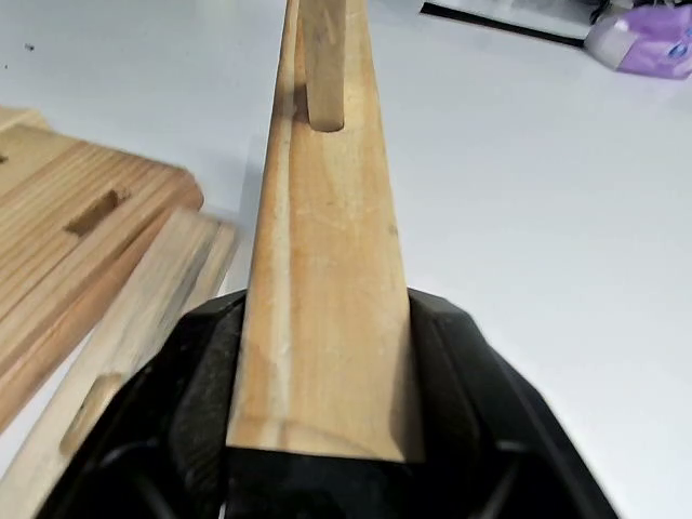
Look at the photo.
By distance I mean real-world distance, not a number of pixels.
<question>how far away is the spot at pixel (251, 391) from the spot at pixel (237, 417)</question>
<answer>About 0.6 cm.</answer>
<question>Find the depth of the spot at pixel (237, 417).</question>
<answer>About 6.8 cm.</answer>
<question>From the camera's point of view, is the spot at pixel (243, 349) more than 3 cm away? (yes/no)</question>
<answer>Yes.</answer>
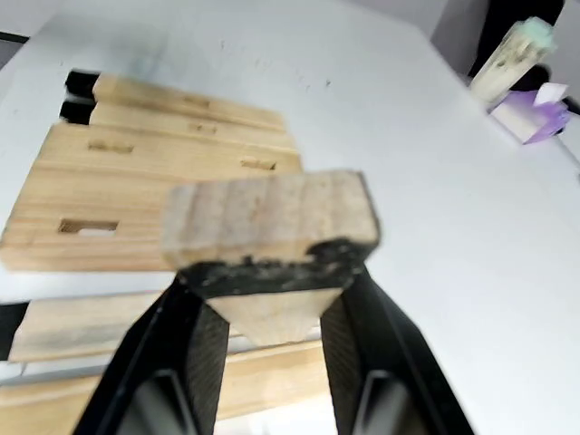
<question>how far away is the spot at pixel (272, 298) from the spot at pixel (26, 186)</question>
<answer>About 22.8 cm.</answer>
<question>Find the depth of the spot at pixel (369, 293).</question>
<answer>About 6.6 cm.</answer>
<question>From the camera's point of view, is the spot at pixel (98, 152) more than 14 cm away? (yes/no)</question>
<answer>Yes.</answer>
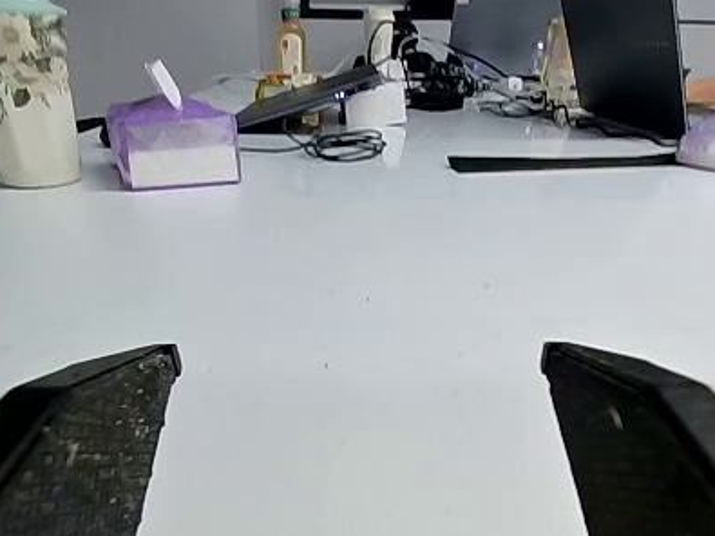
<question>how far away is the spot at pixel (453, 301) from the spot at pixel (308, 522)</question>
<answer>About 17.9 cm.</answer>
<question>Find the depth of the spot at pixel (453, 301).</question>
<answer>About 31.4 cm.</answer>
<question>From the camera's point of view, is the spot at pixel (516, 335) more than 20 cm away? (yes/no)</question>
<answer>Yes.</answer>
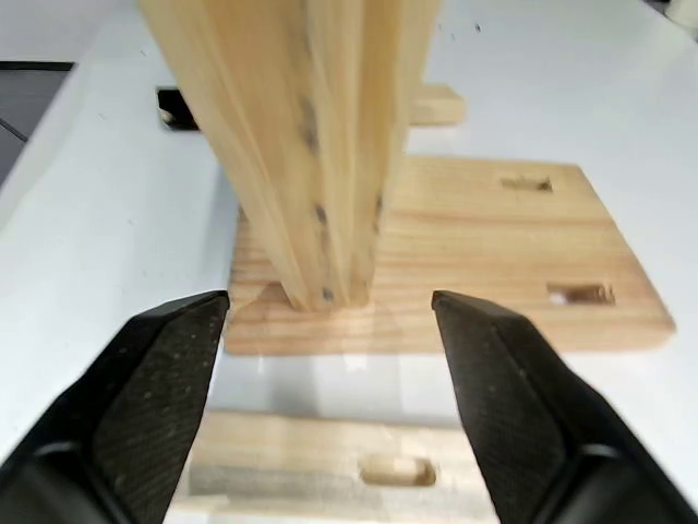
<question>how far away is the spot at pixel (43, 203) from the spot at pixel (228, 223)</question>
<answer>About 10.5 cm.</answer>
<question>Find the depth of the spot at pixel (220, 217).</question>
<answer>About 19.7 cm.</answer>
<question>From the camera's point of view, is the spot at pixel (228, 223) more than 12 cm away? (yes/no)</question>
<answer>Yes.</answer>
